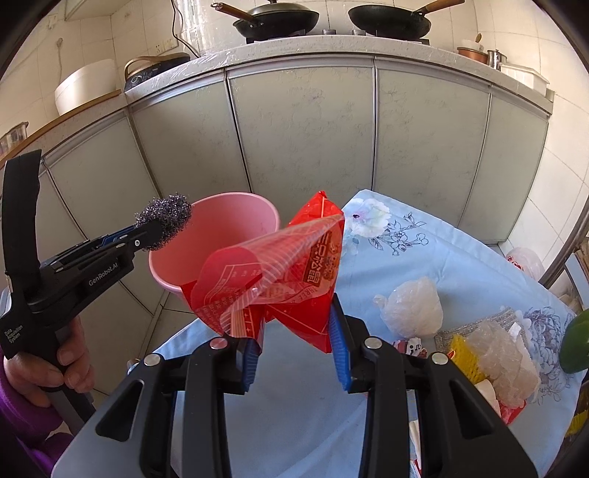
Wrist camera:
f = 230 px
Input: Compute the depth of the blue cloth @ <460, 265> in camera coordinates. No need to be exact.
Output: About 0.24m
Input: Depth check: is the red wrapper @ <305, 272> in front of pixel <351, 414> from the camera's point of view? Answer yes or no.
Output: Yes
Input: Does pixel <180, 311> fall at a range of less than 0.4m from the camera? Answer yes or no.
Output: No
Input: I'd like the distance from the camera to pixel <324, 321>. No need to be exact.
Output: About 0.11m
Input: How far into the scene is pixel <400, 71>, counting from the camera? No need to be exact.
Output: About 0.42m
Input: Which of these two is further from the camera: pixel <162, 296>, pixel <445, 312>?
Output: Pixel <162, 296>
